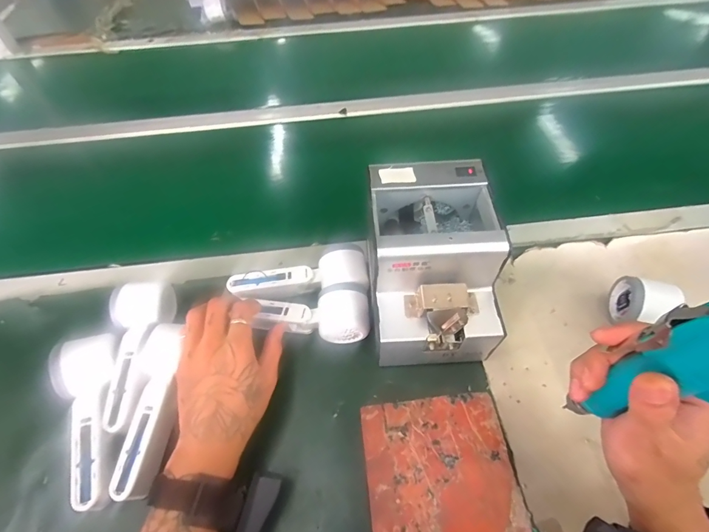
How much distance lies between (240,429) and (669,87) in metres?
1.04

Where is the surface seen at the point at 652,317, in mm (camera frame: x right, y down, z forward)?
(314, 54, 392)

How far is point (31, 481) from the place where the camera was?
35.9cm

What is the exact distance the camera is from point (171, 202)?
856 mm

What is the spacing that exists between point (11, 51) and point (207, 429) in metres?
1.03

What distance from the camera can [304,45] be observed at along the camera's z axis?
3.173ft

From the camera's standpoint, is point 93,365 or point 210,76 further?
point 210,76

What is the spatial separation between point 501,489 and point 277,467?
8.10 inches

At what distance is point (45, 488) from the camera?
1.185 feet

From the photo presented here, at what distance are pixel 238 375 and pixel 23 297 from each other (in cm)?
34.1

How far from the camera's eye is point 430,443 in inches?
13.48

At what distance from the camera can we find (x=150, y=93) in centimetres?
89.7

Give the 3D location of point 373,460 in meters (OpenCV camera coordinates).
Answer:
(0.017, 0.176, 0.338)

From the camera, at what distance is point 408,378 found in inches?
16.28

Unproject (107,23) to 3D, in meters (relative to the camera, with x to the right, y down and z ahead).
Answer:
(-0.612, -0.600, 0.922)

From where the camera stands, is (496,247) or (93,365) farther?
(93,365)

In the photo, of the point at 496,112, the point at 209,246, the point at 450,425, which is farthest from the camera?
the point at 496,112

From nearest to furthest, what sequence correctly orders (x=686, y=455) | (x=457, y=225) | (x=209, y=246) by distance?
(x=686, y=455) < (x=457, y=225) < (x=209, y=246)

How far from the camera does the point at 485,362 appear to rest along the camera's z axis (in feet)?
1.37

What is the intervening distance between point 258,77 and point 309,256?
73.1cm

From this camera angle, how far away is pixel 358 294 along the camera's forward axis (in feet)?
1.35

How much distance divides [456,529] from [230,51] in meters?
1.07
